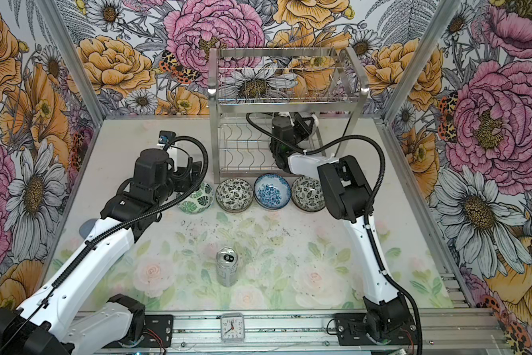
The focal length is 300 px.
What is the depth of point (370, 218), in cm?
67.1
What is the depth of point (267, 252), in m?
0.883
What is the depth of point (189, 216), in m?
0.955
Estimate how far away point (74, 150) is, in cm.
107.2
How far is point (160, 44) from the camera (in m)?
1.016
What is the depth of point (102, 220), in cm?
52.5
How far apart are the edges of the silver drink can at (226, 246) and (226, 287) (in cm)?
12.7
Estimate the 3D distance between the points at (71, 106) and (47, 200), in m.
0.331
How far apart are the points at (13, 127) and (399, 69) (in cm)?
124.2
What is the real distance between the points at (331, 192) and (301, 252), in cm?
29.4
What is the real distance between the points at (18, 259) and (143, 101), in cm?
66.2
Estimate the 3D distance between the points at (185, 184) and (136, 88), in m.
0.603
